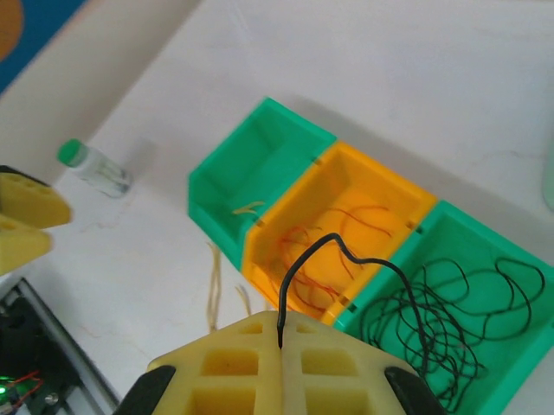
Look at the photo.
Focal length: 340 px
Planning a pinch grasp: is the white bottle near (91, 166) narrower than the 3.3 centimetres finger gap? no
Estimate the distance that separates the yellow bin near (349, 194) and the green cap near (72, 153). Roughly is fine. 38 centimetres
Which one is more distant from the lens: the white bottle near (91, 166) or the yellow bin near (349, 194)? the white bottle
